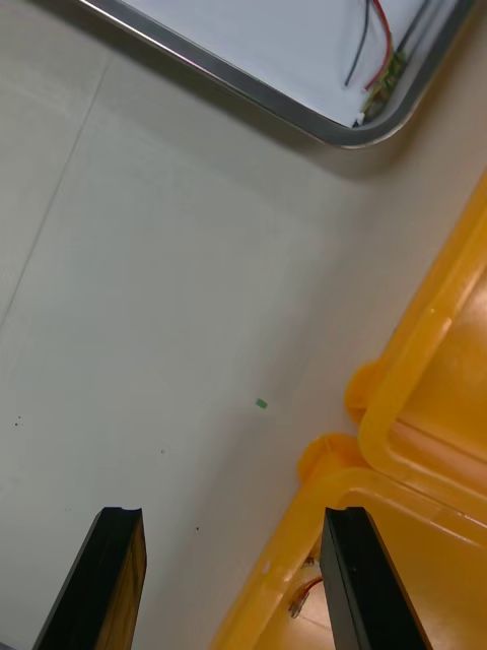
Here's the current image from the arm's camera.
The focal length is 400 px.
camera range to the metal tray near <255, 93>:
0.230 m
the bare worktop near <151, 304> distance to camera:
0.276 m
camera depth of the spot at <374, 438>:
0.218 m
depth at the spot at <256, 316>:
0.276 m
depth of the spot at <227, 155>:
0.262 m
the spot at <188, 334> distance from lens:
0.279 m
